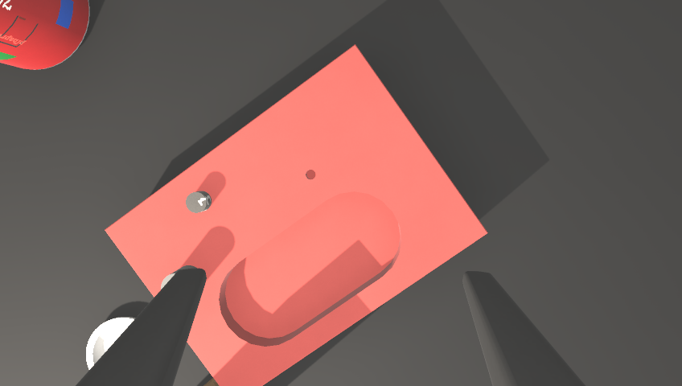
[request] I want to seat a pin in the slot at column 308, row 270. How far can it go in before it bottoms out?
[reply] about 1.2 cm
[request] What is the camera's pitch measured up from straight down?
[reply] about 5 deg
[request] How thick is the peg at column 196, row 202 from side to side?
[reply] about 1.2 cm
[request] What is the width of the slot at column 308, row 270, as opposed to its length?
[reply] about 5.4 cm
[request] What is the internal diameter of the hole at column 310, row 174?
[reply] about 0.6 cm
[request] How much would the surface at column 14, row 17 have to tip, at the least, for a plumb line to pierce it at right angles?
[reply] about 90 deg
